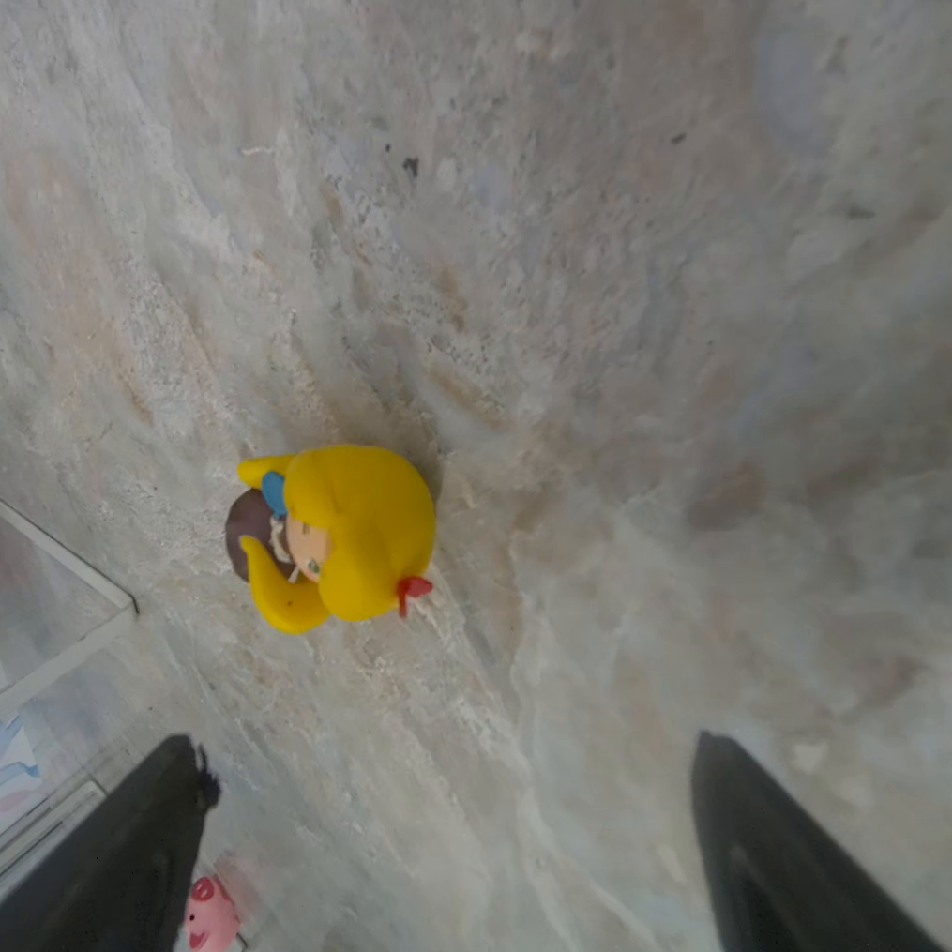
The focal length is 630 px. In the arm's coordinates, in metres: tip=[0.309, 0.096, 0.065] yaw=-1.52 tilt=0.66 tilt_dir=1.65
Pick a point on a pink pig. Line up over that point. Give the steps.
Pink pig: at (223, 917)
Spot straight below the gripper: (595, 568)
Gap right in the picture ≈ -0.012 m
Gap up in the picture ≈ -0.003 m
Picture right, in the arm's axes = (cos(yaw), sin(yaw)) = (cos(-1.52), sin(-1.52)) = (0.051, -0.999)
Picture up, in the arm's axes = (-sin(yaw), cos(yaw)) = (0.999, 0.051)
Move = gap right × picture right + gap up × picture up = -0.012 × (0.051, -0.999) + (-0.003) × (0.999, 0.051) = (-0.004, 0.012) m
Target = tip + move = (0.309, 0.096) + (-0.004, 0.012) = (0.305, 0.108) m
Distance to move = √((-0.004)² + 0.012²) = 0.013 m
Lined up to begin with (within 0.02 m)? 0.013 < 0.02, so yes
